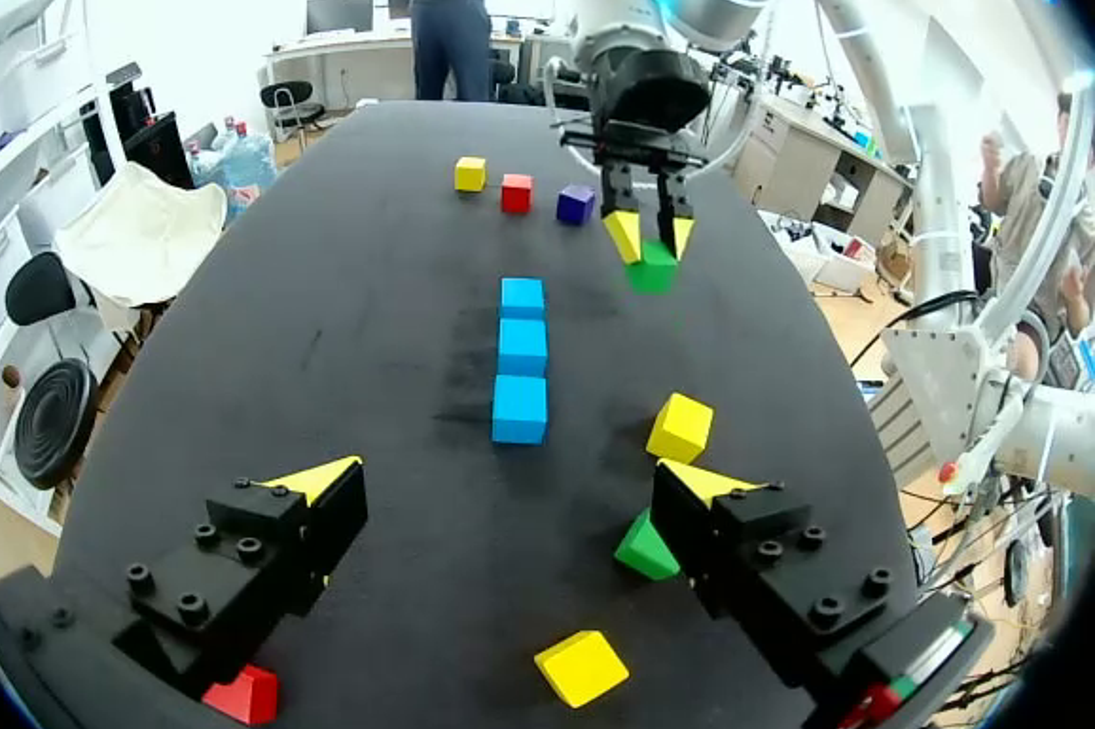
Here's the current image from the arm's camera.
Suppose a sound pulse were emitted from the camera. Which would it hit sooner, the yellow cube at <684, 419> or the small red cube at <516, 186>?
the yellow cube

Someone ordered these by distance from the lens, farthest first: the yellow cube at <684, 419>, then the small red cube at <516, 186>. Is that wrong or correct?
wrong

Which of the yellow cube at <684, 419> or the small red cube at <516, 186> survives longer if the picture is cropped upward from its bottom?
the small red cube

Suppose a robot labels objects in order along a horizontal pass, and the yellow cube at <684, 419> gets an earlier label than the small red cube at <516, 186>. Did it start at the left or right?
right

